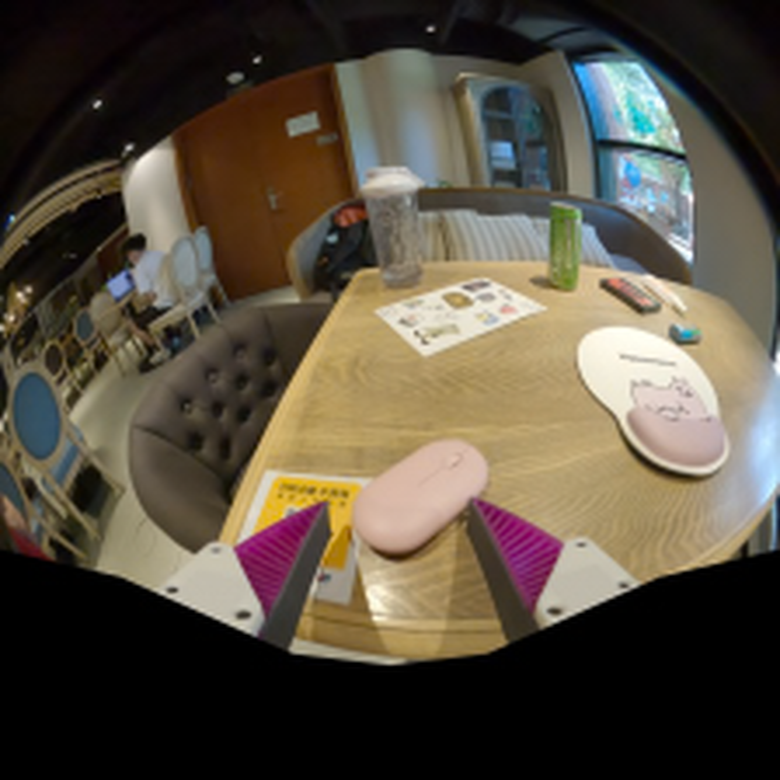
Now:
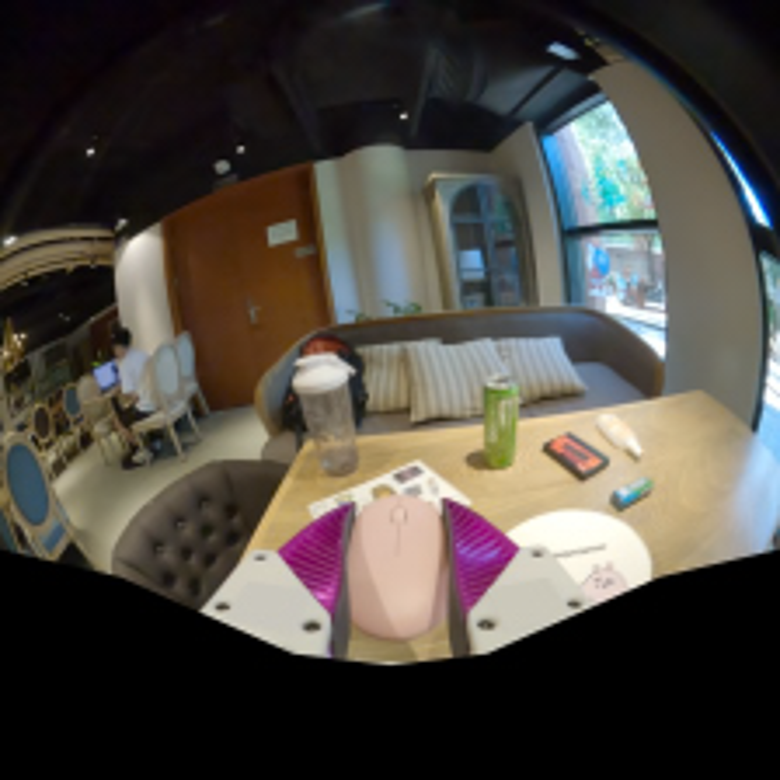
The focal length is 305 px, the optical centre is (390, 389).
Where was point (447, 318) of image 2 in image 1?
[483, 193]
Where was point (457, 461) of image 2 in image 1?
[523, 281]
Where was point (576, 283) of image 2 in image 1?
[607, 189]
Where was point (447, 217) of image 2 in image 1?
[478, 111]
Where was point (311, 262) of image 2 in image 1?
[334, 148]
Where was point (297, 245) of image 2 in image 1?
[319, 134]
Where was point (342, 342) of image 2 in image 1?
hidden
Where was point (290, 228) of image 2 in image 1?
[311, 119]
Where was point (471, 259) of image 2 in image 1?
[502, 150]
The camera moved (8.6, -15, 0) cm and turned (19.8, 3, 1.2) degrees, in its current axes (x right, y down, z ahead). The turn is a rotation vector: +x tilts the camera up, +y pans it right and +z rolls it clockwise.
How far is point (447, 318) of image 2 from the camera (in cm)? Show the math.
In image 1: (483, 193)
Lens distortion: too large to triangulate
Estimated depth ≈ 156.0 cm
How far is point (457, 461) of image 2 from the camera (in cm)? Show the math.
In image 1: (523, 281)
Lens distortion: too large to triangulate
Estimated depth ≈ 53.2 cm
